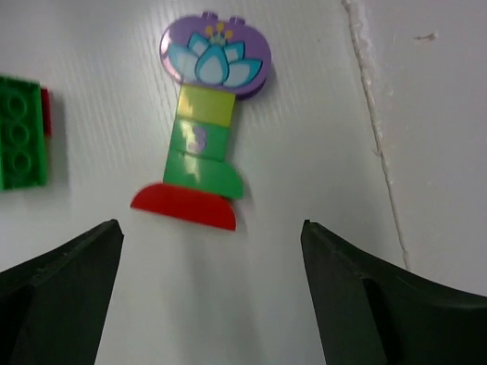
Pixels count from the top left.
1. If a slot were just wide enough for the lime-green brick at pixel (12, 103) to pass through, could the yellow brick at pixel (203, 105) pass through it too?
yes
2. Shooting from very close at one fixed distance, which of the lime-green brick at pixel (12, 103) or the yellow brick at pixel (203, 105) would need more photos stitched together to cover all of it?
the lime-green brick
3. Which object has less sideways clearance from the picture's right border, the yellow brick at pixel (203, 105) or the lime-green brick at pixel (12, 103)?
the yellow brick
4. If the wrist camera rolled 180 degrees about its lens axis, on which side of the lime-green brick at pixel (12, 103) would the yellow brick at pixel (203, 105) appear, right or left?
left
